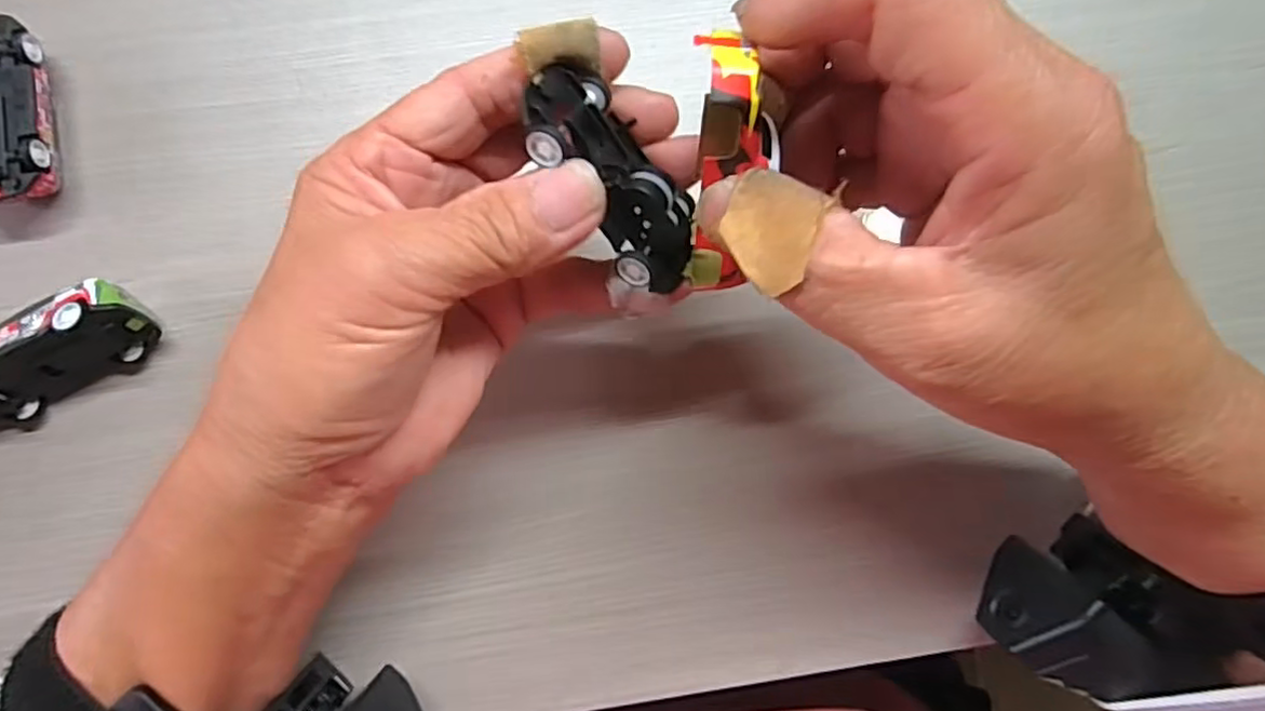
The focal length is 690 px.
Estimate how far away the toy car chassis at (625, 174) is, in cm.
17.5
